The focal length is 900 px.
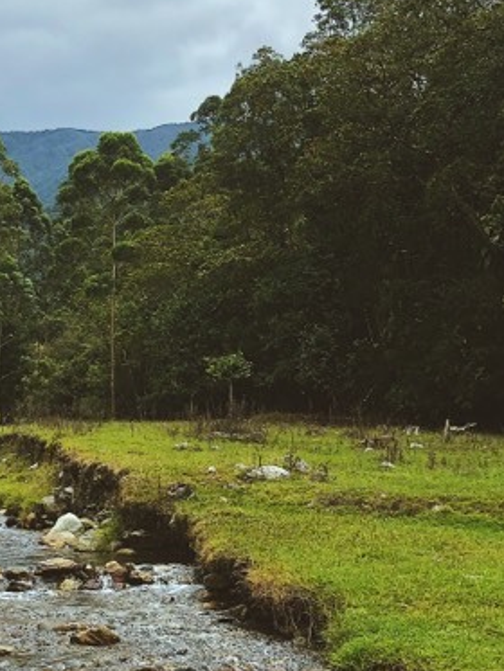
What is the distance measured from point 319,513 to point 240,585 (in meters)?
3.97

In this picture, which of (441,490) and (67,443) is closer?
(441,490)

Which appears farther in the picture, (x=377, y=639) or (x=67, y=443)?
(x=67, y=443)

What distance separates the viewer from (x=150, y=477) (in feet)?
78.4

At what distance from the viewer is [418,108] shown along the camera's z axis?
41251mm

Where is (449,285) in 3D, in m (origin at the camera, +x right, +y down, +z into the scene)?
(9.04, -2.25, 41.92)

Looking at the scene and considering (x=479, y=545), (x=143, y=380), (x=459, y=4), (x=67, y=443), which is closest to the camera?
(x=479, y=545)

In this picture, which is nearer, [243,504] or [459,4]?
[243,504]

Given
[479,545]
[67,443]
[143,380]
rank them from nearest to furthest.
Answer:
[479,545], [67,443], [143,380]

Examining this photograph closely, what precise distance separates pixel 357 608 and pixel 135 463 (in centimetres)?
1456

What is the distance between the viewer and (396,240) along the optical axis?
4527 centimetres

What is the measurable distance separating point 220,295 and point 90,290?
16.0 meters

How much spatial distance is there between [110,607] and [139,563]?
397cm

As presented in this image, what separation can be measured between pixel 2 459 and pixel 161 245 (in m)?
21.1

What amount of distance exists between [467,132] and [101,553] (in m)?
26.6

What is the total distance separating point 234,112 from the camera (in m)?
49.3

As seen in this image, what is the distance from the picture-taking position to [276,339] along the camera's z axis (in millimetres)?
48226

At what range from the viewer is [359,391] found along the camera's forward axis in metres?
46.1

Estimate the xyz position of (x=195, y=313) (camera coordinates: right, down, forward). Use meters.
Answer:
(-3.38, -1.20, 53.15)

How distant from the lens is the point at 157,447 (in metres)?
30.8

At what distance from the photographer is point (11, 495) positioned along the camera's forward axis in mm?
31651

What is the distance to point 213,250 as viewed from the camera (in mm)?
53671

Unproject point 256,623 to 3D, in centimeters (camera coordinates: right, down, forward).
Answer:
(7, 473, 1442)
